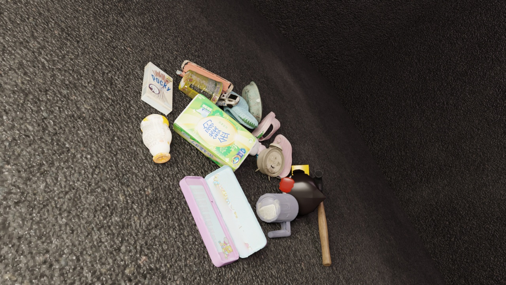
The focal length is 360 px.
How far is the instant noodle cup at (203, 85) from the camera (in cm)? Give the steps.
Edges: (181, 79), (220, 95)
Physical size ≈ 12.6 cm
Size in pixels = √((220 - 181)² + (95 - 79)²) = 42 px
Distance = focal length · physical size / size in pixels = 360 · 12.6 / 42 = 108.0 cm
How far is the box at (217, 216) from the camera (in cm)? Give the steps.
Edges: (208, 173), (244, 258)
Physical size ≈ 20.6 cm
Size in pixels = √((244 - 208)² + (258 - 173)²) = 92 px
Distance = focal length · physical size / size in pixels = 360 · 20.6 / 92 = 80.6 cm
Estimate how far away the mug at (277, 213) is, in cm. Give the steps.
Edges: (276, 193), (276, 237)
Physical size ≈ 12.5 cm
Size in pixels = 237 - 193 = 44 px
Distance = focal length · physical size / size in pixels = 360 · 12.5 / 44 = 102.3 cm
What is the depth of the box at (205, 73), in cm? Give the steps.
Edges: (180, 66), (230, 91)
Physical size ≈ 17.8 cm
Size in pixels = √((230 - 180)² + (91 - 66)²) = 56 px
Distance = focal length · physical size / size in pixels = 360 · 17.8 / 56 = 114.4 cm
